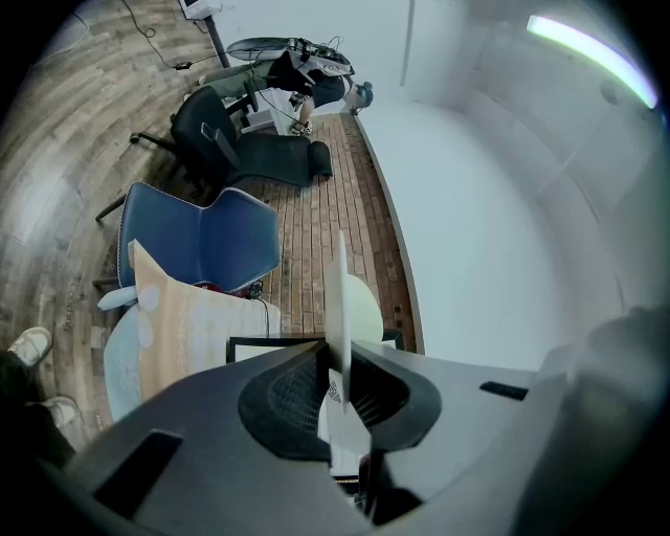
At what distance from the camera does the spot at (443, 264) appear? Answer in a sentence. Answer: The range from the camera to the spot at (443, 264) is 68.7 cm.
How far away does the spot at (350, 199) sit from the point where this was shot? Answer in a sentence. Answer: The camera's distance to the spot at (350, 199) comes out to 102.2 cm.
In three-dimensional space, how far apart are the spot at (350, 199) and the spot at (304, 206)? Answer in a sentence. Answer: A straight line from the spot at (350, 199) to the spot at (304, 206) would be 31.7 cm long.
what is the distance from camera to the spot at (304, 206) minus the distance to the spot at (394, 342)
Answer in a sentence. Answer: From the camera, the spot at (304, 206) is more distant than the spot at (394, 342) by 67.9 cm.
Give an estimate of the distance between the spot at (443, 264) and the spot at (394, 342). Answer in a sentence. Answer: The real-world distance between the spot at (443, 264) and the spot at (394, 342) is approximately 55.0 cm.
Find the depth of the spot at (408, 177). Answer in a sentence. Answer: The distance between the lens and the spot at (408, 177) is 88.8 cm.
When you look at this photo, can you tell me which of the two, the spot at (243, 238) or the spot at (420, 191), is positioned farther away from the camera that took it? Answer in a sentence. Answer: Between the spot at (243, 238) and the spot at (420, 191), the more distant from the lens is the spot at (420, 191).
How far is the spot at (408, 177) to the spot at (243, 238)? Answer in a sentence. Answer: The distance from the spot at (408, 177) to the spot at (243, 238) is 101.7 cm.
